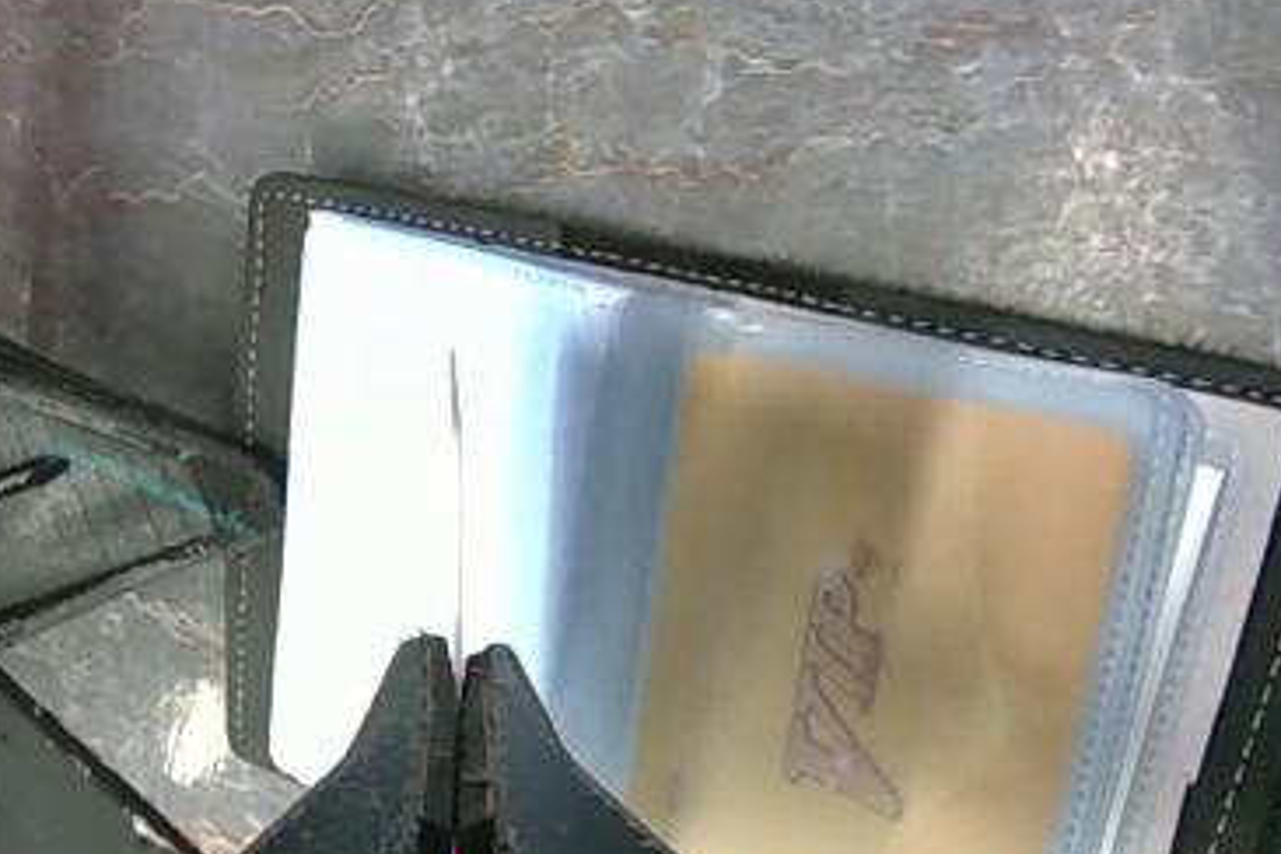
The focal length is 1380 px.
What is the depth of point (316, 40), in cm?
22.4
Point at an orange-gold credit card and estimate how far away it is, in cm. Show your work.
Position in the image: (883, 596)
Edges: (657, 615), (1086, 701)
Size in the image = √((1086 − 657)² + (701 − 615)²) = 438 px
True size ≈ 5.4 cm
Distance from the camera = focal length × true size / size in the image = 1380 × 5.4 / 438 = 17.0 cm
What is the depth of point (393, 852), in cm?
9.1
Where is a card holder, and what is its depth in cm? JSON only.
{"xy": [1258, 467], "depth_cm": 13.7}
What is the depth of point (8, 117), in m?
0.288
